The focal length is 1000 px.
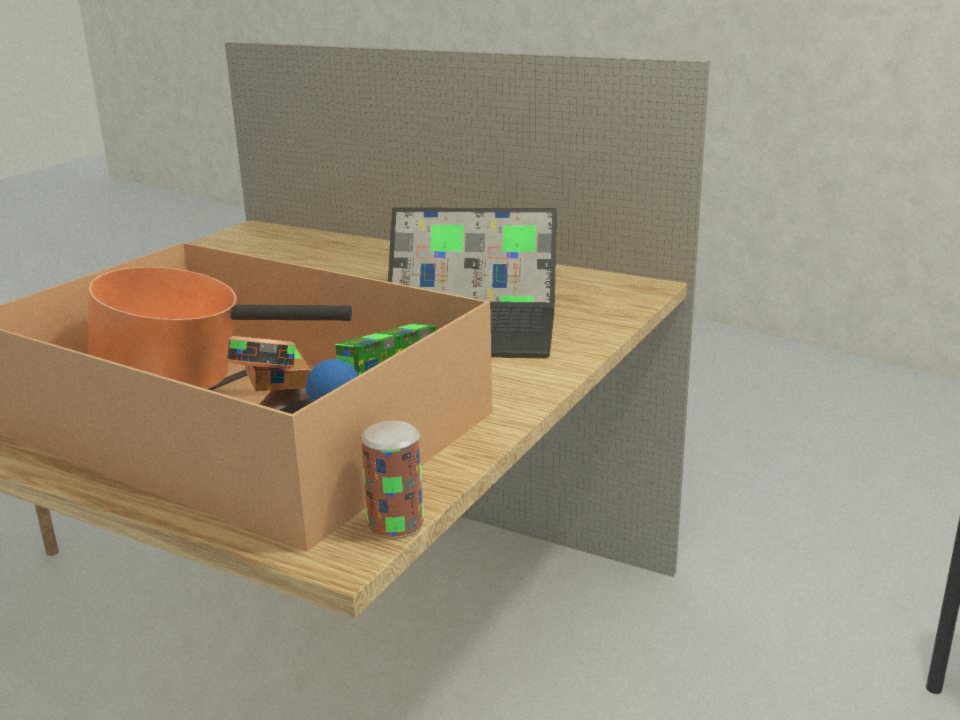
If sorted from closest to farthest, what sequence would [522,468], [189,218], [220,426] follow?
[220,426] → [522,468] → [189,218]

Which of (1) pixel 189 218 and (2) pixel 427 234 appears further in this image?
(1) pixel 189 218

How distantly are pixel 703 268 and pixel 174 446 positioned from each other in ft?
8.699

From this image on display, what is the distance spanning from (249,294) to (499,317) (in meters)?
0.429

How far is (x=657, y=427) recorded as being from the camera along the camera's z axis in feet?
6.800

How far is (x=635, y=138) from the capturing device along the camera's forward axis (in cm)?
186.9

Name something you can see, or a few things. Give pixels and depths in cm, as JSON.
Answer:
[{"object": "can", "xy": [392, 479], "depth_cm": 110.8}]

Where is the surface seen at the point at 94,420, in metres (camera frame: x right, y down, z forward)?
(-0.489, 0.077, 1.264)

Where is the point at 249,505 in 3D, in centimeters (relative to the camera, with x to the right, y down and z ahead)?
(-26.6, 16.8, 115.2)

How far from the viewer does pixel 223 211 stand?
16.901 feet

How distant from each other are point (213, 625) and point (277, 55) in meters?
1.237

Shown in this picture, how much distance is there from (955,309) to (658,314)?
1.653 meters

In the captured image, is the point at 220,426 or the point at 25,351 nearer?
the point at 220,426

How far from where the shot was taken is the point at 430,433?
1.300 metres

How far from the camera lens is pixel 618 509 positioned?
2.197 m

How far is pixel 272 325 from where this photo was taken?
1.611m

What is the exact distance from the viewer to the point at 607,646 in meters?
1.987

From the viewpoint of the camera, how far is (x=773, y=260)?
3352 mm
